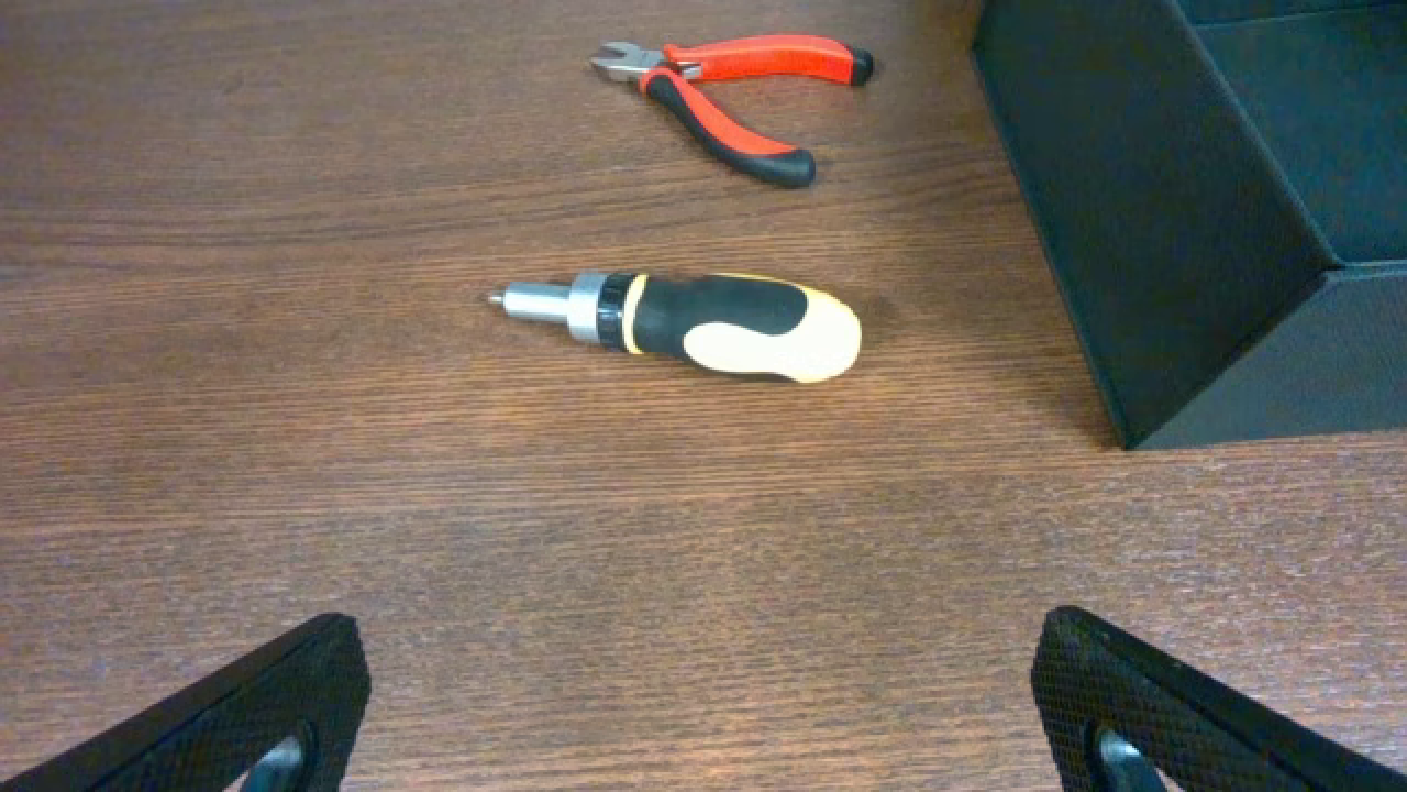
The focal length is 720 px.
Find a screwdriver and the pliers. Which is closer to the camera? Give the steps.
Screwdriver: at (735, 322), depth ≈ 19.8 cm
Pliers: at (759, 56), depth ≈ 28.0 cm
Compare the depths: 19.8 < 28.0
Answer: screwdriver
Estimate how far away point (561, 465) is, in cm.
21.3
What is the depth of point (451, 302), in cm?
24.4
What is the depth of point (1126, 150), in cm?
18.9
